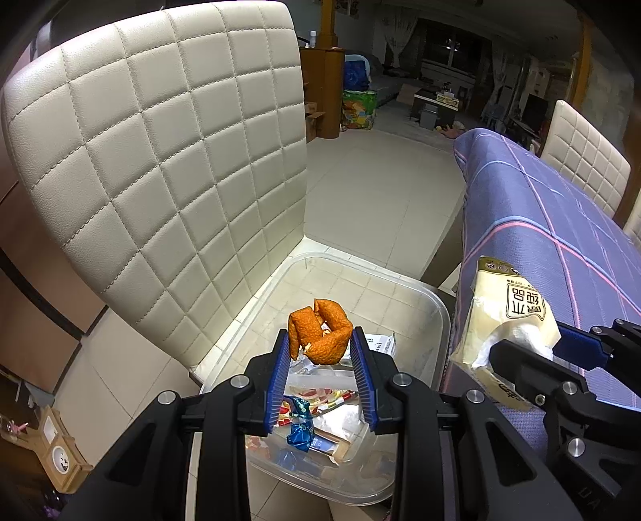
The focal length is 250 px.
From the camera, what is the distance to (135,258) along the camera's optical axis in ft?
0.65

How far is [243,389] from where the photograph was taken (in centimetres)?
7.4

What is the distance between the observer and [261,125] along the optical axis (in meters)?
0.29

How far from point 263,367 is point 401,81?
17.143ft

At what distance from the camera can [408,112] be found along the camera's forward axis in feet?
9.78

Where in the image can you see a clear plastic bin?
(373, 275)

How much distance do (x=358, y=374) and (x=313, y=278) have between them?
0.28 meters

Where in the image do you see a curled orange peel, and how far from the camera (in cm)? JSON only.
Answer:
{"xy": [317, 325], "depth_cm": 11.3}

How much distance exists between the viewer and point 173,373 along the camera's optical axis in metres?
0.78

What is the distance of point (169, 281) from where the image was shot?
25.6 centimetres

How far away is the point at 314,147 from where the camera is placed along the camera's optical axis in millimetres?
1899

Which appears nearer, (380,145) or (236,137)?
(236,137)

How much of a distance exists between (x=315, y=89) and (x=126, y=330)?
2.18 meters

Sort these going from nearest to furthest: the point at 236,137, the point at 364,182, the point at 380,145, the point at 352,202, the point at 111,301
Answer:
the point at 111,301
the point at 236,137
the point at 352,202
the point at 364,182
the point at 380,145

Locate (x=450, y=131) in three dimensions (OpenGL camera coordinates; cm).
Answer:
(168.2, 182.6, -247.9)

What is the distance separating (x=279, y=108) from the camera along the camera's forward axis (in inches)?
11.65

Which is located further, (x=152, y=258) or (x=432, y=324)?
(x=432, y=324)

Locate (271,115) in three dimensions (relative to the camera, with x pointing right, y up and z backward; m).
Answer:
(-0.069, 0.221, -0.292)

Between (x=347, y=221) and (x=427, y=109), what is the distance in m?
2.37
